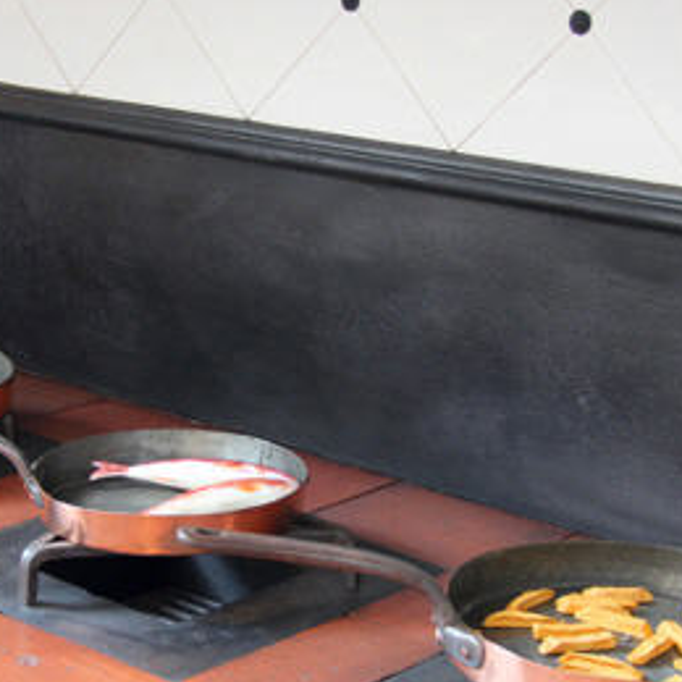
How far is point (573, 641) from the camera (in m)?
1.33
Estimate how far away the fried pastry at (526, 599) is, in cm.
141.6
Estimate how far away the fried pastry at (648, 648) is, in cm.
131.5
